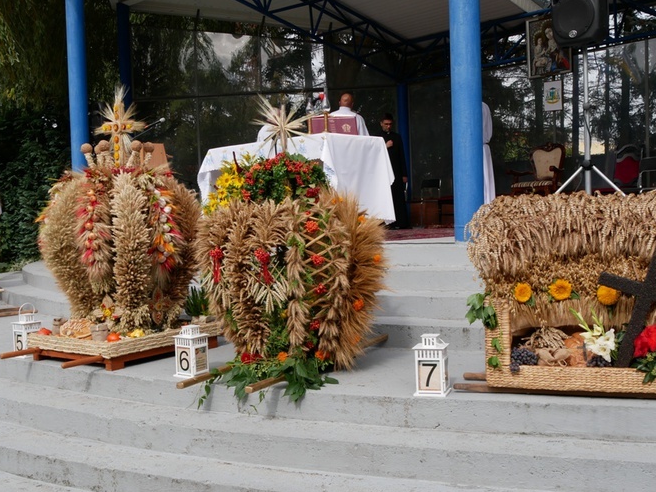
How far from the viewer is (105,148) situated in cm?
526

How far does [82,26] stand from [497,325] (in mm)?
7220

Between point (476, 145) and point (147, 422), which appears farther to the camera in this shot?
point (476, 145)

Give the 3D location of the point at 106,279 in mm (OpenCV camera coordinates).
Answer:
(-1412, 214, 5018)

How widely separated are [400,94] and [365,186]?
24.2 ft

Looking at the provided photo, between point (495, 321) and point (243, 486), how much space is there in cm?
139

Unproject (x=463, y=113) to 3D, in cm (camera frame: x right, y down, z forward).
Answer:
(114, -111, 655)

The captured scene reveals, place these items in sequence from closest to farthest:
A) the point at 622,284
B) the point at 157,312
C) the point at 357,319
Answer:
the point at 622,284 < the point at 357,319 < the point at 157,312

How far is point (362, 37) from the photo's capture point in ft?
43.7

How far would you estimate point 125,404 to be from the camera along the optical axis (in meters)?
4.44

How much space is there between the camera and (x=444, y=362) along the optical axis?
3726mm

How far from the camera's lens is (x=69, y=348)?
501 centimetres

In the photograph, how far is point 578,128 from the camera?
1212 cm

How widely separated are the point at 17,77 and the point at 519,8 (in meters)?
7.45

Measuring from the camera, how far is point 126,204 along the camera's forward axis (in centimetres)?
482

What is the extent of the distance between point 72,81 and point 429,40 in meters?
6.44

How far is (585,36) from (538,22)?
17.0 ft

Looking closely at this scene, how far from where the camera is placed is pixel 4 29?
10512 mm

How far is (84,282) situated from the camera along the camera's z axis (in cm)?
520

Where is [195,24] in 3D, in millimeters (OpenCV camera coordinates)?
(-2230, -3730, 13230)

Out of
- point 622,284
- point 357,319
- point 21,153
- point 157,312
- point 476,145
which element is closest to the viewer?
point 622,284

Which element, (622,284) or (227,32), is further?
(227,32)

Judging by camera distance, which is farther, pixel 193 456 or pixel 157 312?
pixel 157 312
